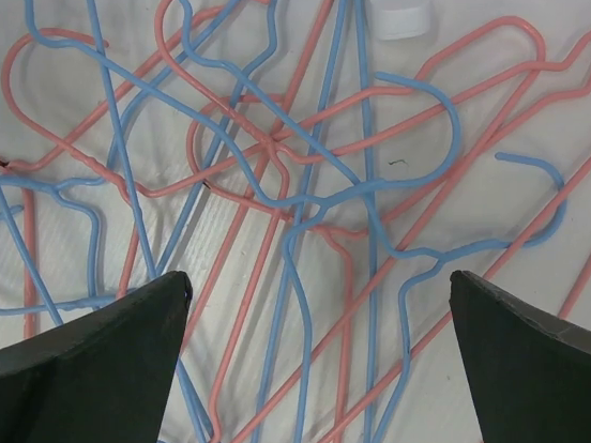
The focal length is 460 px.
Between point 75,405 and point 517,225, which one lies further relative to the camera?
point 517,225

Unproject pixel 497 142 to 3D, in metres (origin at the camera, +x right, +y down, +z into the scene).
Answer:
(0.108, -0.042, 0.241)

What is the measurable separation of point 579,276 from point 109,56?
281mm

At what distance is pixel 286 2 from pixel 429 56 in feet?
0.269

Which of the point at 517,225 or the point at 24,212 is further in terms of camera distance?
the point at 24,212

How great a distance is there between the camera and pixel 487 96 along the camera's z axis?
241 millimetres

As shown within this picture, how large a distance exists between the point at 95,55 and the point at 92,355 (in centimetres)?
21.5

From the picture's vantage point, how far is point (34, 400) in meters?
0.073

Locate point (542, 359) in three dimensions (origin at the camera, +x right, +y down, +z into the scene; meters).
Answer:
(0.047, 0.026, 0.085)

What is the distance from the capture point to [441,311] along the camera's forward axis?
9.69 inches

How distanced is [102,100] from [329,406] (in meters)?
0.209

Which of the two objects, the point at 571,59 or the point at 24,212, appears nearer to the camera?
the point at 571,59

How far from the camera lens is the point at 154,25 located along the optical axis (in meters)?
0.256

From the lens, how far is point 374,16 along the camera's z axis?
225 mm

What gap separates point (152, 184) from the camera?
0.258m

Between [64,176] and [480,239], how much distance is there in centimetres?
22.9

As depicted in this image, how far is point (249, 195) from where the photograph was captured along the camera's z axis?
25.2 cm

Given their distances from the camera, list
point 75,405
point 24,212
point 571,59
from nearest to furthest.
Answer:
point 75,405, point 571,59, point 24,212

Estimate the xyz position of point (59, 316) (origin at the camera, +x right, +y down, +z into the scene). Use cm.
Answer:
(-12.2, 4.9, 24.5)

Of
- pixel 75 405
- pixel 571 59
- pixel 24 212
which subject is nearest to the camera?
pixel 75 405

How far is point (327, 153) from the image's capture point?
0.245 metres

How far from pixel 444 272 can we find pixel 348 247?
54 millimetres

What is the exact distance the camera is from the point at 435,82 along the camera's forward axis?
0.798 ft
